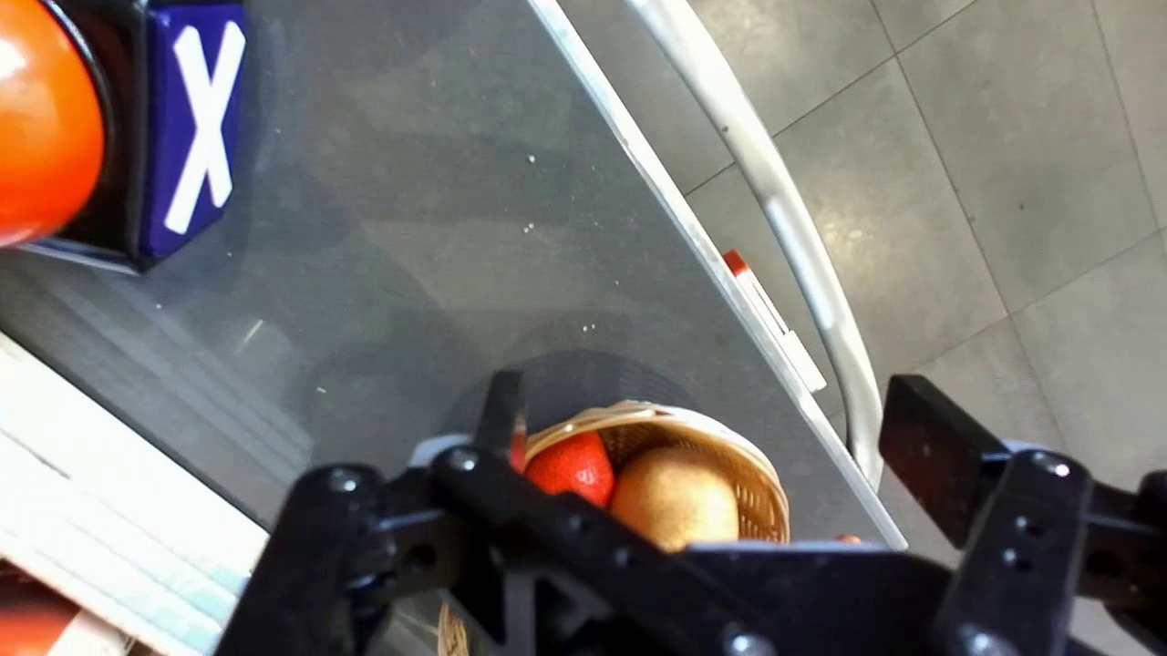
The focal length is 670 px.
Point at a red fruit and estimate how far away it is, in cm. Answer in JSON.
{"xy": [573, 469], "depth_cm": 31.4}
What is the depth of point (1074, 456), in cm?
157.8
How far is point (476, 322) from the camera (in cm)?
32.2
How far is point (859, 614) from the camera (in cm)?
8.4
